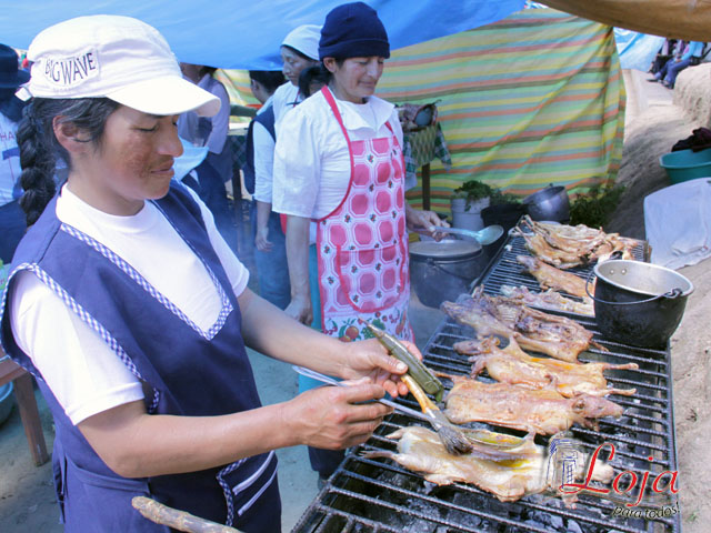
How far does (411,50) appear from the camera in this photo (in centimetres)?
838

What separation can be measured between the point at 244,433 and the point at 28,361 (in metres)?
0.62

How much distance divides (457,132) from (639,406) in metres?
7.01

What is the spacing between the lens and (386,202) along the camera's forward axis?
3.12 metres

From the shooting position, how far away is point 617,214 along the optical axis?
867 cm

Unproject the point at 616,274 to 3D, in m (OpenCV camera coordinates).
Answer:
(1.65, 0.05, 3.13)

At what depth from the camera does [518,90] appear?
8336 millimetres

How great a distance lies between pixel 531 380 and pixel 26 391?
13.0 feet

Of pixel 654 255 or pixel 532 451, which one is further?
pixel 654 255

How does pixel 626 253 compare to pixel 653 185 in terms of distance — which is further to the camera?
pixel 653 185

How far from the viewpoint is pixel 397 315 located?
3371 mm

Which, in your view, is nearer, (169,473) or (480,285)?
(169,473)

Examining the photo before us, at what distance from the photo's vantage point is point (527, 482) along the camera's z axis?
74.0 inches

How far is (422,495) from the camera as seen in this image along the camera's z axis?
6.16ft

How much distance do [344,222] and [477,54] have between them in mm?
6540

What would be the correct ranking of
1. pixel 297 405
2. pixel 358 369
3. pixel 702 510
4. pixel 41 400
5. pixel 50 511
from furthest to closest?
1. pixel 41 400
2. pixel 50 511
3. pixel 702 510
4. pixel 358 369
5. pixel 297 405

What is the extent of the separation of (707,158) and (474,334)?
6.30 m

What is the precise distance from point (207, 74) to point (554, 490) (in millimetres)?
6178

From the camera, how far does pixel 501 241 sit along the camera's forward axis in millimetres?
7078

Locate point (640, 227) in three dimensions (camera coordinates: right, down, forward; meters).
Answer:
(4.39, -0.61, 7.62)

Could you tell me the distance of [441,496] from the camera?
6.79 ft

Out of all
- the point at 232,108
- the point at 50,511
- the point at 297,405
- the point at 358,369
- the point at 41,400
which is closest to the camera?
the point at 297,405

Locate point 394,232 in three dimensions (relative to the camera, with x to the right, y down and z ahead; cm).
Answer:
(26, -22, 322)
